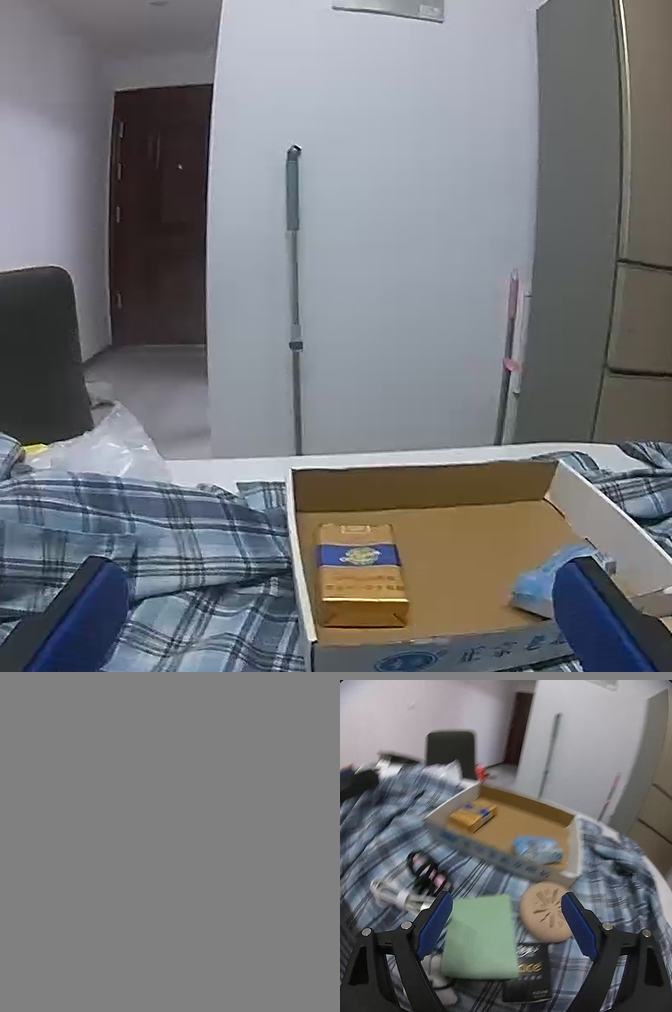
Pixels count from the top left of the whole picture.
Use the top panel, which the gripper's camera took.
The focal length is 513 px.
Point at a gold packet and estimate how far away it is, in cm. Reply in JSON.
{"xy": [361, 573], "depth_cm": 29.9}
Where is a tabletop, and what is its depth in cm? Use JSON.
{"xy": [226, 469], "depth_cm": 48.5}
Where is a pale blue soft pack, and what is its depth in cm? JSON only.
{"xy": [538, 587], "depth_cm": 28.6}
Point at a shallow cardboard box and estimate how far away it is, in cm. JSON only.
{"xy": [424, 662], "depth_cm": 23.3}
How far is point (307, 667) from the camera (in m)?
0.233
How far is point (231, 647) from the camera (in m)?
0.255
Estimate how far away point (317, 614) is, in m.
0.292
